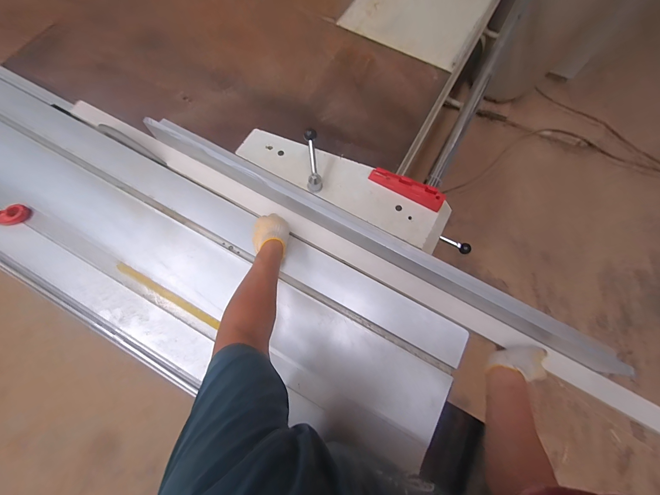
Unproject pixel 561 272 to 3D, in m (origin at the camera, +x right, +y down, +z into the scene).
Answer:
(1.269, 0.137, 1.520)

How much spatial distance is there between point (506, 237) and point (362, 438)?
1.489m

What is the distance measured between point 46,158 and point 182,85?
0.399m

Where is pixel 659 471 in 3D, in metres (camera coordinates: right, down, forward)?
(1.428, 0.972, 1.199)

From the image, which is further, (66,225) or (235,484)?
(66,225)

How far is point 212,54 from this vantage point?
0.848 metres

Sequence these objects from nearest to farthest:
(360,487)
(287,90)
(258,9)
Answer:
(360,487), (287,90), (258,9)

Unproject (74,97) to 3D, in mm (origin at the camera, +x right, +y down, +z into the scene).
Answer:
(-743, -436, 804)

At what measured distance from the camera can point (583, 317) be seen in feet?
4.773

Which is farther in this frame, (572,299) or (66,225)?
(572,299)

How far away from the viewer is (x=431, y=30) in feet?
3.004

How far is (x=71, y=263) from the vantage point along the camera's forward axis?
0.646 m

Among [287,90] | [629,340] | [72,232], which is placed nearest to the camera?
[72,232]

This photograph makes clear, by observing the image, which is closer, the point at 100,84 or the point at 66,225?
the point at 66,225

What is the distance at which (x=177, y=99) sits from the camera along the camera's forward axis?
804 mm

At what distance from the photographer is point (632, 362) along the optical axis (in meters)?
1.400

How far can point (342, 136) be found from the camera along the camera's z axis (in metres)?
0.778

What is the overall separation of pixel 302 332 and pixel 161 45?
0.980 m

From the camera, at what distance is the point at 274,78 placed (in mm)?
814

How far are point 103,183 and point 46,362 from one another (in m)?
1.430

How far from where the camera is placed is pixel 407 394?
591mm

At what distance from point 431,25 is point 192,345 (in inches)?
46.89

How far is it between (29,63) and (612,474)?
2705 millimetres
